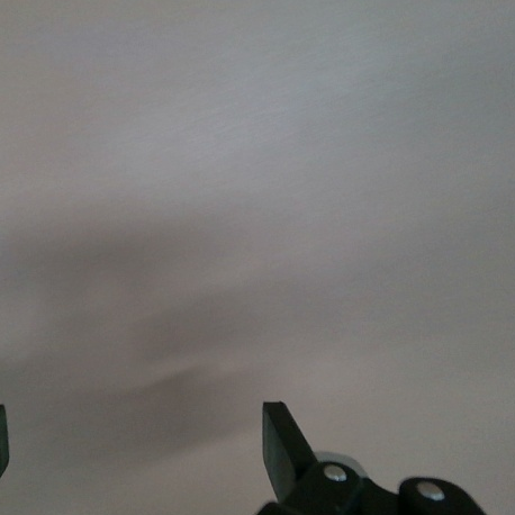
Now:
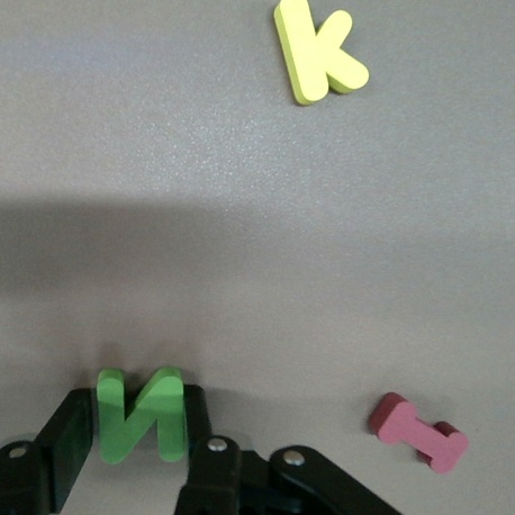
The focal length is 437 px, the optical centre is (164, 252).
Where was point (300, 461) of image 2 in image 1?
on the gripper
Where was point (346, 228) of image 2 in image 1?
out of view
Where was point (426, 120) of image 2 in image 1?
out of view
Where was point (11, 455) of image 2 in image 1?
on the gripper
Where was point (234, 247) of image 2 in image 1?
out of view
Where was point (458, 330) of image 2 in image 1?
out of view
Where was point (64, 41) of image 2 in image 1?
[500, 76]
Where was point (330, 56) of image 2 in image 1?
out of view
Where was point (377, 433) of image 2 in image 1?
out of view
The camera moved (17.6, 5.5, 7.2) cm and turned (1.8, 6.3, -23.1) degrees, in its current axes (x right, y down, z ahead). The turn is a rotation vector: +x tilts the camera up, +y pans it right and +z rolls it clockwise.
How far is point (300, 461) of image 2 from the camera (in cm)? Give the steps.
Match in image 1: it moves with the camera, so can't triangulate
Depth by eye: about 10.6 cm
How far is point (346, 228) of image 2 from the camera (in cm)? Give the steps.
Match in image 1: out of view, so can't triangulate
Depth by eye: about 14.8 cm
